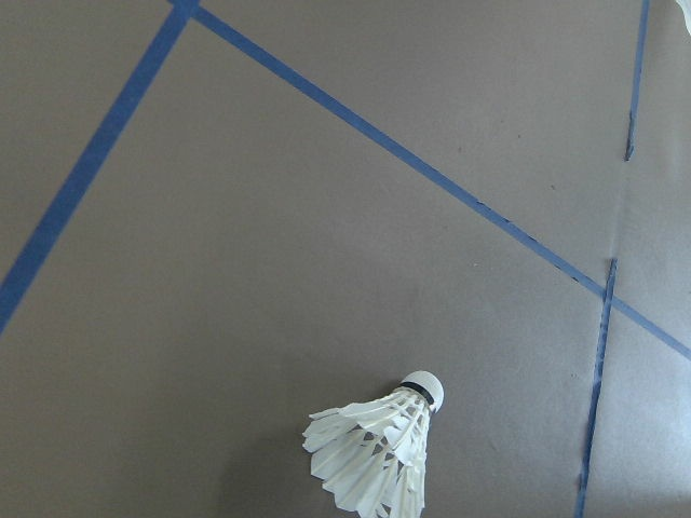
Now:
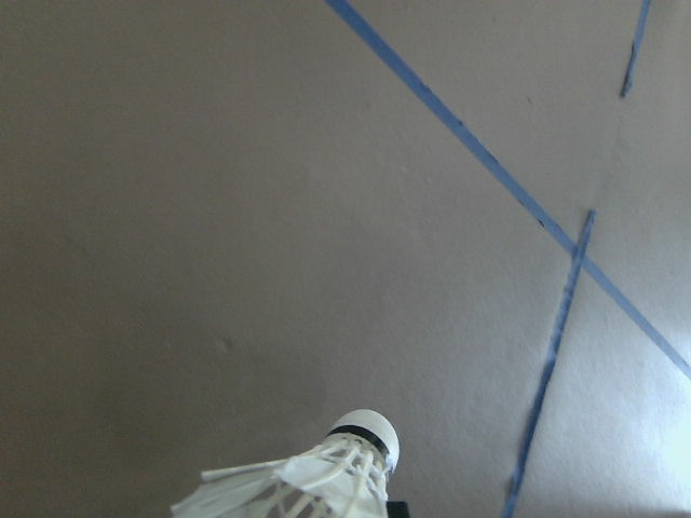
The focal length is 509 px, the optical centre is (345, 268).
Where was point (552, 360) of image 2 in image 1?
[598, 383]
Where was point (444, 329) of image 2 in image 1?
[516, 372]
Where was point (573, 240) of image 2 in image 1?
[602, 286]
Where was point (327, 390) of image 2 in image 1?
[446, 426]
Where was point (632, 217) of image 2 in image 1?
[648, 257]
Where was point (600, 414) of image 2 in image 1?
[643, 420]
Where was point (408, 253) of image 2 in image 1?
[485, 321]
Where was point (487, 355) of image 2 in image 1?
[549, 386]
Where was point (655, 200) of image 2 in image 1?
[666, 238]
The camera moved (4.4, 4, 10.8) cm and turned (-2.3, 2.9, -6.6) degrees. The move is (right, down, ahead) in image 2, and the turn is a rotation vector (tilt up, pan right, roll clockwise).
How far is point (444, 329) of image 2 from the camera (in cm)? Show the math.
Same point in image 1: (516, 372)
Lens distortion: small
Corrected for the turn = (516, 372) rotated by (2.3, -2.9, 6.6) degrees = (475, 367)
Disparity in y = 367 - 329 = 38 px
Pixels from centre = 367 - 268 = 99 px
Depth = (focal length · move down - pixels from centre · move ahead) / disparity = (509 · 4 - 99 · 10.8) / 38 = (2036 - 1069.2) / 38 = 966.8 / 38 = 25.4 cm
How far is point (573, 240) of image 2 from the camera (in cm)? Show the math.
Same point in image 1: (602, 286)
Lens distortion: small
Corrected for the turn = (602, 286) rotated by (2.3, -2.9, 6.6) degrees = (568, 293)
Disparity in y = 293 - 240 = 53 px
Pixels from centre = 293 - 268 = 25 px
Depth = (focal length · move down - pixels from centre · move ahead) / disparity = (509 · 4 - 25 · 10.8) / 53 = (2036 - 270) / 53 = 1766 / 53 = 33.3 cm
